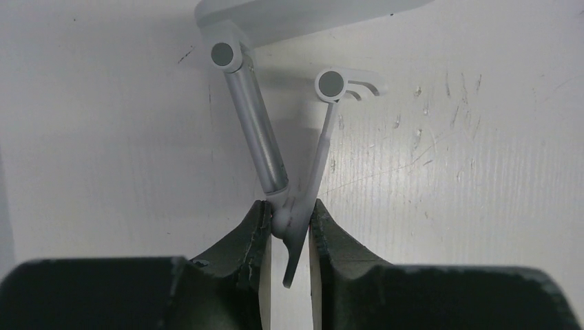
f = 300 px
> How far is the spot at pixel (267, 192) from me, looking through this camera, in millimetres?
The distance from the camera to the spot at pixel (267, 192) is 125 mm.
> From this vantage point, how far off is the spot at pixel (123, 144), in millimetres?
In this image, the depth of the spot at pixel (123, 144) is roughly 172 mm.
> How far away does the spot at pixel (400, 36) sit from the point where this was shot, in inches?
The camera is separated from the spot at pixel (400, 36) by 7 in.
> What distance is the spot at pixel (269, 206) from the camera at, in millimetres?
Looking through the camera, the spot at pixel (269, 206) is about 129 mm away.
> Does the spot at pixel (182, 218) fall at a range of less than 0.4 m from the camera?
yes
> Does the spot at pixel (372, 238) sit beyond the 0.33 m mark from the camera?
no
